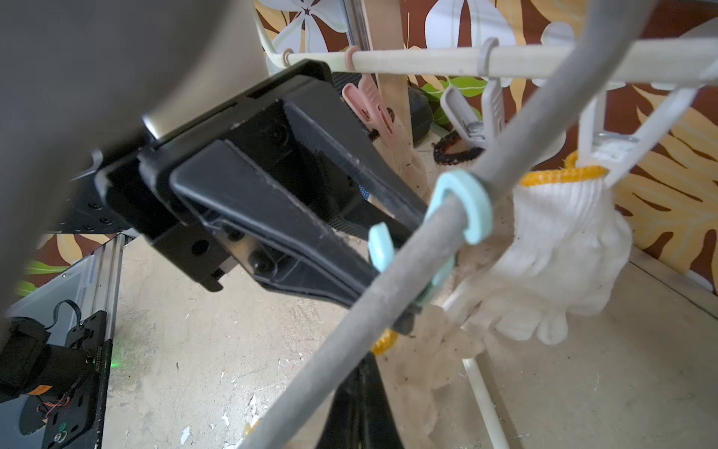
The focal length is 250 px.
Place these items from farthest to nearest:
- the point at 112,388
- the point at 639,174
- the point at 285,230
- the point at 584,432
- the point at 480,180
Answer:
1. the point at 112,388
2. the point at 639,174
3. the point at 584,432
4. the point at 285,230
5. the point at 480,180

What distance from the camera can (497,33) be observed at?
1.098ft

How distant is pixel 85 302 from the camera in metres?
0.522

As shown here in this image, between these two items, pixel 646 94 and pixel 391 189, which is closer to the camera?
pixel 391 189

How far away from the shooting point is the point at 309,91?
9.6 centimetres

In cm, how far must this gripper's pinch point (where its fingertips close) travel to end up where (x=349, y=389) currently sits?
2.3

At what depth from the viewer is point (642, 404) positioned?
0.774 ft

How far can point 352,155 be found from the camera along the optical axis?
3.32 inches

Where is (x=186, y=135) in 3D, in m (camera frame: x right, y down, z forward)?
(-0.059, -0.029, 0.087)

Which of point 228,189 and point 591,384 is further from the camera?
point 591,384

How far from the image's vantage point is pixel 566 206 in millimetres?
124

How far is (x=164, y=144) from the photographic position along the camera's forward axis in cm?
8.6

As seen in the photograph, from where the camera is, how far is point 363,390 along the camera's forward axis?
7.3cm

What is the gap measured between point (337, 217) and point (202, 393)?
383 millimetres

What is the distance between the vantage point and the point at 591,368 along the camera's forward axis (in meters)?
0.259

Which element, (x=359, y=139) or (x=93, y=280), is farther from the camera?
(x=93, y=280)

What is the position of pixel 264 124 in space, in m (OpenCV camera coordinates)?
(-0.035, -0.034, 0.093)

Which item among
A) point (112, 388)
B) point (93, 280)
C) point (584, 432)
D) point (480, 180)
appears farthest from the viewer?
point (93, 280)

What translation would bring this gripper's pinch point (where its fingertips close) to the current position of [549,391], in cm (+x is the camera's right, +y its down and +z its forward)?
(19.6, 11.0, 16.3)

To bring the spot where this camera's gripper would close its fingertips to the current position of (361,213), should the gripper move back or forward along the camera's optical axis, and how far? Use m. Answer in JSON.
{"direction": "forward", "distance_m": 0.027}

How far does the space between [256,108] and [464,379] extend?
31.9 centimetres

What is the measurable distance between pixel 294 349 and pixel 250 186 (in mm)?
333

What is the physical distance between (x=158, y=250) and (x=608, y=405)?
381 millimetres

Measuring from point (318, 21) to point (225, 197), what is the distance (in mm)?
655

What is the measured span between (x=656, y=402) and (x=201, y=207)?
39.7 centimetres

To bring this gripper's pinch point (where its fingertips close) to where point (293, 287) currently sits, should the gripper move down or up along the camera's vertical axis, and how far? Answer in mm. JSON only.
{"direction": "up", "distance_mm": 27}

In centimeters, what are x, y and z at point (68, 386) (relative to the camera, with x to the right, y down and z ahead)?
(-45.9, 24.0, 39.8)
